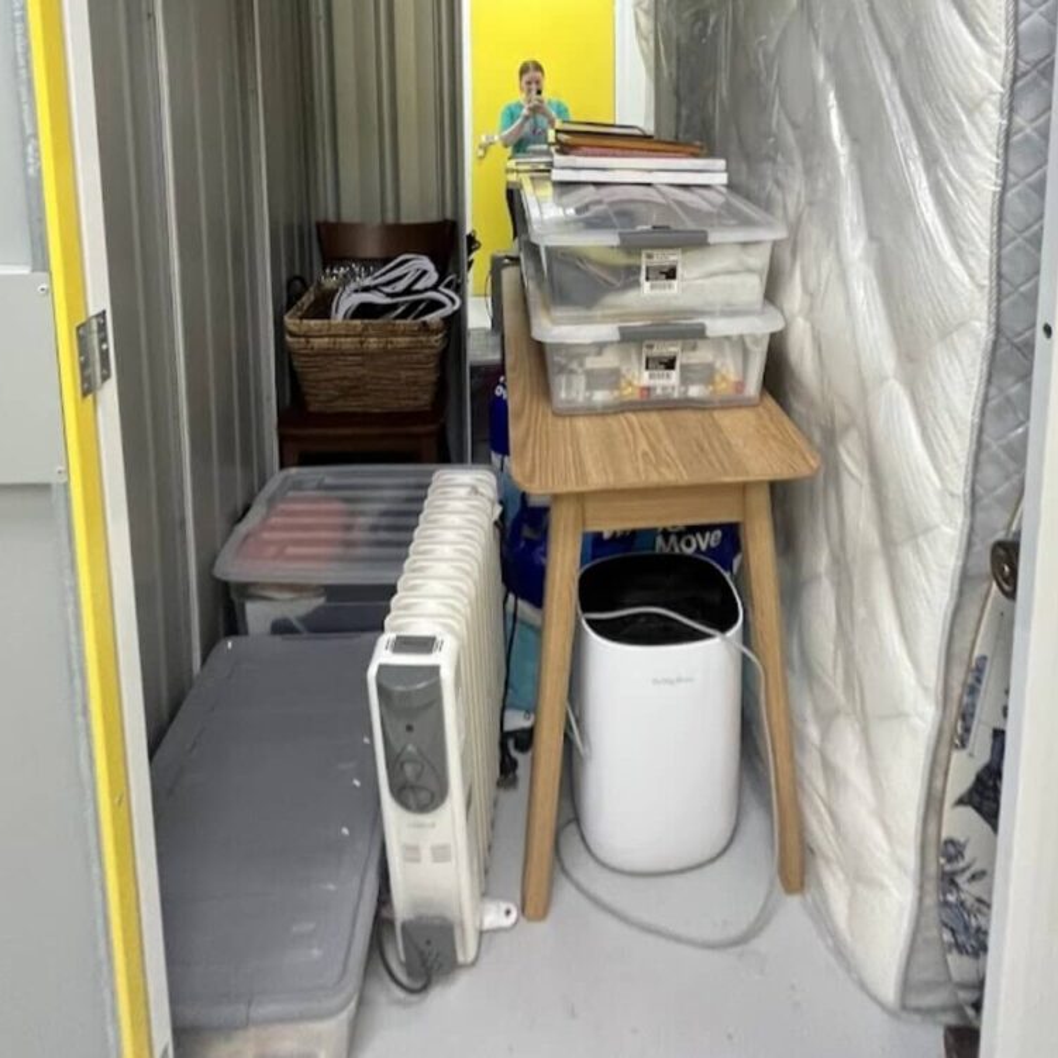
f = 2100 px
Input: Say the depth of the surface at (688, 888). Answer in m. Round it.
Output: Approx. 3.2m
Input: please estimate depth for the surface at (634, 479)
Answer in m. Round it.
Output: Approx. 3.0m
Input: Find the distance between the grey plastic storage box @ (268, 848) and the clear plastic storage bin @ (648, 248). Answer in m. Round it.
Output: Approx. 1.1m
